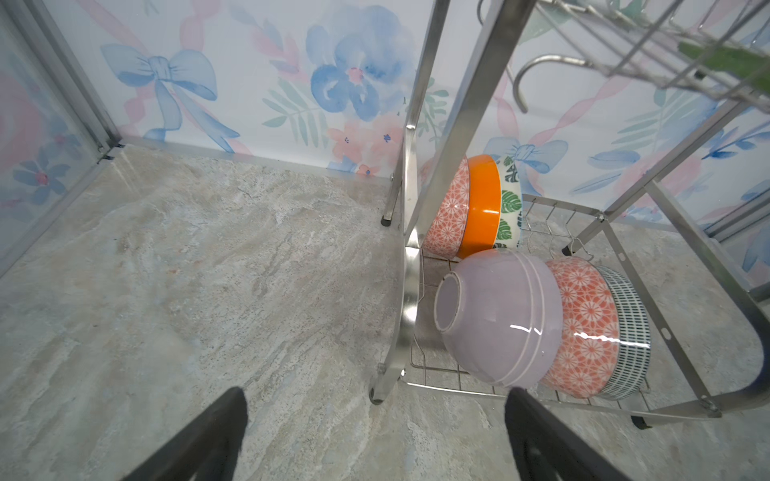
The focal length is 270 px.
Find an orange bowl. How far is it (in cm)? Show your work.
Position in the image: (482, 224)
Edge pixels: (468, 206), (500, 209)
Size in the image = sqrt((500 - 468)^2 + (209 - 206)^2) = 32 px
Actual size ≈ 2.9 cm
Distance = focal length * actual size / size in the image = 270 * 2.9 / 32 = 24.5 cm
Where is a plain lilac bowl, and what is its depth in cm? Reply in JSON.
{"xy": [498, 316], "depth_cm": 19.6}
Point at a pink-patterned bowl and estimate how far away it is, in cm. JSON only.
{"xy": [578, 374], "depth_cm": 20.5}
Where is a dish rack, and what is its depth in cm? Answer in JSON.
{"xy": [501, 27], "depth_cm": 9.2}
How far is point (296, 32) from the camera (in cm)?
34.7
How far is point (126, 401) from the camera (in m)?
0.241
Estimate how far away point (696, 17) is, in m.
0.333
